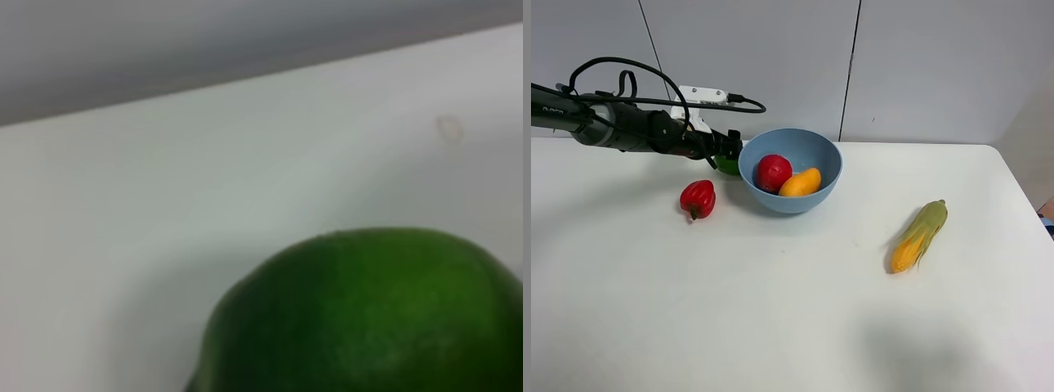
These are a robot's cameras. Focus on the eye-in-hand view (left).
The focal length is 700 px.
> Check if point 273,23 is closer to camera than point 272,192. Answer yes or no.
No.
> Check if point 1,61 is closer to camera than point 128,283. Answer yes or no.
No.
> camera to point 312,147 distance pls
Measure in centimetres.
24.7
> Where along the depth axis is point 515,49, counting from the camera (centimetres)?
26.7
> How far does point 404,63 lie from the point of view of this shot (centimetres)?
26.7
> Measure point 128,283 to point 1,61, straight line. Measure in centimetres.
12.5
